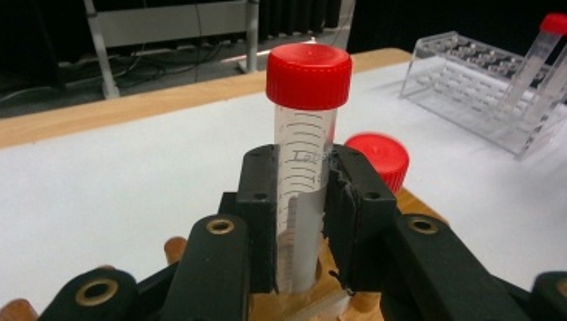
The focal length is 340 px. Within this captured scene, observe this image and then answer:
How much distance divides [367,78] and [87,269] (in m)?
0.409

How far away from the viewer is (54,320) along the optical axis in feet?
0.162

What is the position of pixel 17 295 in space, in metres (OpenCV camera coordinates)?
(-0.159, 0.081, 0.192)

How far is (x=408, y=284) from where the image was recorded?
0.218 ft

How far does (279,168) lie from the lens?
0.085 meters

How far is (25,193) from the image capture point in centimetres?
25.6

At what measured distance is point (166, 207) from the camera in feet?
0.848

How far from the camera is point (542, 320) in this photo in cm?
5.7

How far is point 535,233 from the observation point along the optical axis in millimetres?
270

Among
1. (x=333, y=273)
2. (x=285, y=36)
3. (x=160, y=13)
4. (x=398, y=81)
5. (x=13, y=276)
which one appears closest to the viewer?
(x=333, y=273)

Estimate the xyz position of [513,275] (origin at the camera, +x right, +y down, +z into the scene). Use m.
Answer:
(0.158, 0.079, 0.236)

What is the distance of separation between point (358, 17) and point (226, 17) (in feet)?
2.177

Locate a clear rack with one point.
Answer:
[484, 93]

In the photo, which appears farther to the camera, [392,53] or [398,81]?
[392,53]

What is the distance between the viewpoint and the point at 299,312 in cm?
11.3

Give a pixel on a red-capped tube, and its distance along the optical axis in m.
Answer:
[305, 155], 0.081 m

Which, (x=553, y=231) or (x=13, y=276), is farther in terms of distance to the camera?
(x=553, y=231)

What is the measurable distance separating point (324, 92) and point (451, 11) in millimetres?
1239

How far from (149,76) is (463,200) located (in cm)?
181.2
